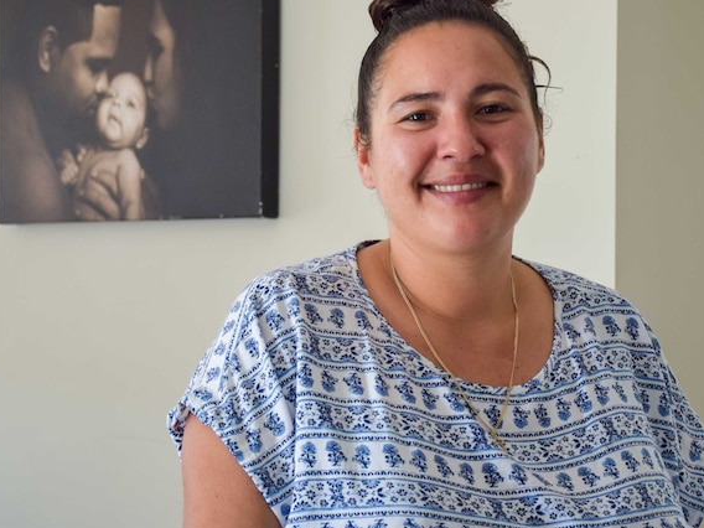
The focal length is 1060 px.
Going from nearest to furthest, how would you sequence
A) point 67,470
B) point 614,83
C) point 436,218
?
1. point 436,218
2. point 614,83
3. point 67,470

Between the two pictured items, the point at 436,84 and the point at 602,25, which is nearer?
the point at 436,84

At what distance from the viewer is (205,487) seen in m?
1.11

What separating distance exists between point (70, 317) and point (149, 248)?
0.32m

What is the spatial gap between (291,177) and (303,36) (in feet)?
0.97

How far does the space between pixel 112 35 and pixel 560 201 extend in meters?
1.16

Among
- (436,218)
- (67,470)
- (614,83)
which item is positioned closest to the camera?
(436,218)

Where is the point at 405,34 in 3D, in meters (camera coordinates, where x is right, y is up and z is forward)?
(0.07, 0.29, 1.31)

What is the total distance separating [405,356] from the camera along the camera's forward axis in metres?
1.22

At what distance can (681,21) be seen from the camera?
1983mm

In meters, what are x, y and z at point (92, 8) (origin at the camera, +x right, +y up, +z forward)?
(-0.60, 0.59, 2.49)

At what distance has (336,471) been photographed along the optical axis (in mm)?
1102

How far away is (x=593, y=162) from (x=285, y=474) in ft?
3.19

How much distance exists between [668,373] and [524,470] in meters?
0.34

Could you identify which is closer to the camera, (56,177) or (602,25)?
(602,25)

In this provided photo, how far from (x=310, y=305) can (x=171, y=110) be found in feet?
4.10

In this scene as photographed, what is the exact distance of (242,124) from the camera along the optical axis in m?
2.25

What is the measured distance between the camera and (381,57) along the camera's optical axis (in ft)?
4.38

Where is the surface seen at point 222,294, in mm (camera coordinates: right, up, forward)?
(-282, -66, 2352)

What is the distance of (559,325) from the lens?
1.35 metres

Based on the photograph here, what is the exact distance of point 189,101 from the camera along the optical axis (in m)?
2.33

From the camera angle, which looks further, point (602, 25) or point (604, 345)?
point (602, 25)

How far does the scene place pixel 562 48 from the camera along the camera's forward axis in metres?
1.88
